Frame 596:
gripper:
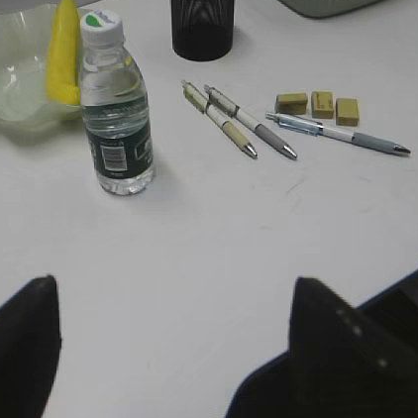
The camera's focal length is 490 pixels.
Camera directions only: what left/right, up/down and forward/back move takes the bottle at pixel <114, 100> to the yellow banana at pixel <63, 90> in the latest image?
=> left by 2.6 in, up by 1.2 in, forward by 5.1 in
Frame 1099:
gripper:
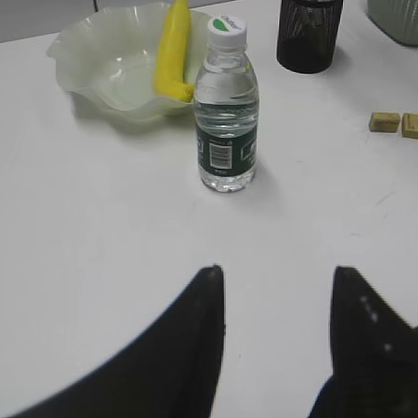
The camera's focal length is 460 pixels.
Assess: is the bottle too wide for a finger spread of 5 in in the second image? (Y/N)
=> N
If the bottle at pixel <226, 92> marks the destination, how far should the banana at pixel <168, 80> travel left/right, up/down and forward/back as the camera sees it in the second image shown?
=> right by 3.1 in, down by 1.6 in, back by 5.7 in
